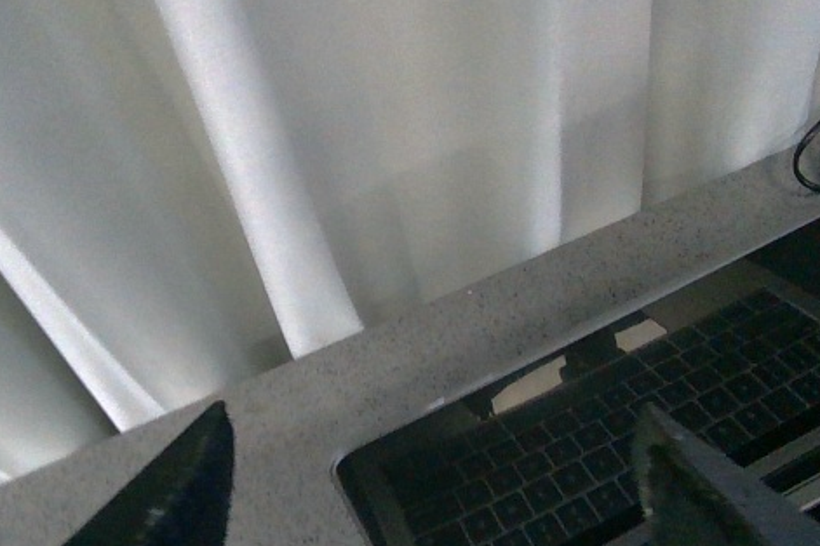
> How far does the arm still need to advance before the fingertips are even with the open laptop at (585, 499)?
0.182 metres along the approach axis.
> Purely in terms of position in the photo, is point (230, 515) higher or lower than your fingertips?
In the photo, point (230, 515) appears lower than the fingertips.
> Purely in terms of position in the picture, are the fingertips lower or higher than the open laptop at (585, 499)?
The fingertips are higher in the picture.
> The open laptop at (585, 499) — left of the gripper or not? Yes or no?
No.
